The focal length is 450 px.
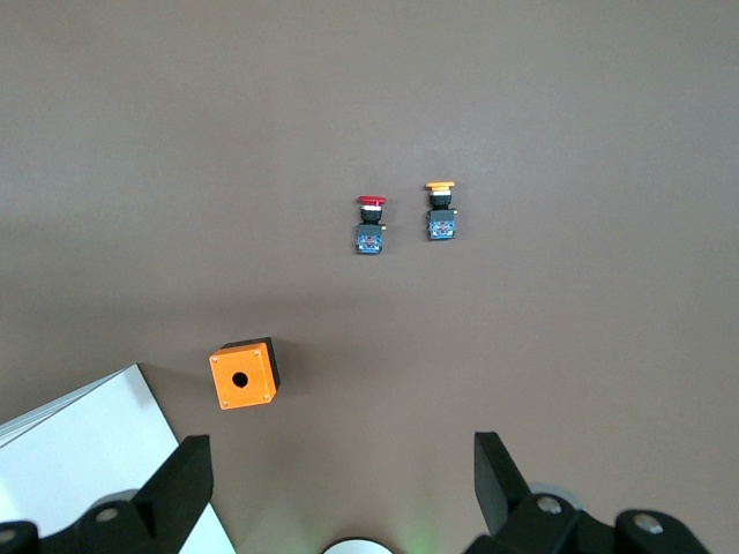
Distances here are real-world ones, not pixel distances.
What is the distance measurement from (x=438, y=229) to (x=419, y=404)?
0.265 metres

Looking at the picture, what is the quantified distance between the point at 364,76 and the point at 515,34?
209mm

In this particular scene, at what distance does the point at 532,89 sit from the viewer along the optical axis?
600 mm

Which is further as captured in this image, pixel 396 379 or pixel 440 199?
pixel 396 379

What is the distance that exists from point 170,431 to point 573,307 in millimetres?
632

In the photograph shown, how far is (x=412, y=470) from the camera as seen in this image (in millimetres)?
688

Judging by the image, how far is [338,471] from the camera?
0.691 metres

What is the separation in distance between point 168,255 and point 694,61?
30.39 inches

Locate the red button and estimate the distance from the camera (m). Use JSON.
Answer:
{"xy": [370, 224], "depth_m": 0.619}

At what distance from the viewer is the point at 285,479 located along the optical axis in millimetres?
695

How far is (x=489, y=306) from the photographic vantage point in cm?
64.7

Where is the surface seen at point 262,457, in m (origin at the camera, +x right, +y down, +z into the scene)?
(-0.170, 0.278, 0.691)

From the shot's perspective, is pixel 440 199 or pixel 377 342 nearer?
pixel 440 199

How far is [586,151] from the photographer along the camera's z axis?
2.004 ft

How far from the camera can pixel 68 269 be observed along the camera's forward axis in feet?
2.143

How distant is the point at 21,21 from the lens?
1.977 feet

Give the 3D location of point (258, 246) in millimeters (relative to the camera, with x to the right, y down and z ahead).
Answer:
(-164, -47, 642)
